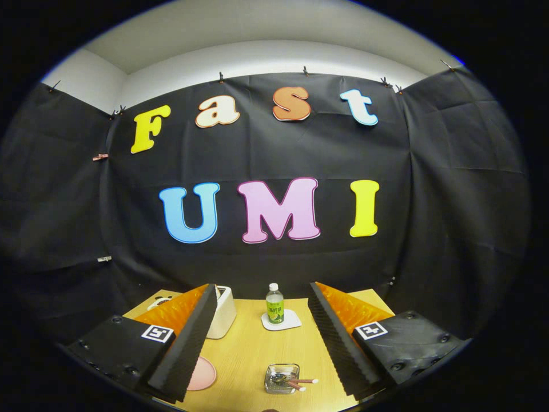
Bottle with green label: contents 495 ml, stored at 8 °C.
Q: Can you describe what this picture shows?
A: A fisheye view shows two gripper jaws over a light wooden table holding a bottle and a few other items, in front of a black cloth backdrop with large colourful letters.
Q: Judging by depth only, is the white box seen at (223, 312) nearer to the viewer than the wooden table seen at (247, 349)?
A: no
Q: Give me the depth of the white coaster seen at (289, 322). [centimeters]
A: 57.9 centimetres
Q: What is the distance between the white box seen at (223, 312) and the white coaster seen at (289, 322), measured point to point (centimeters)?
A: 25.3 centimetres
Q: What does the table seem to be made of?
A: Light-coloured wood
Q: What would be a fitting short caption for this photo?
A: Gripper facing a tabletop and colourful letters
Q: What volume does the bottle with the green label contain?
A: The bottle contains 495 ml.
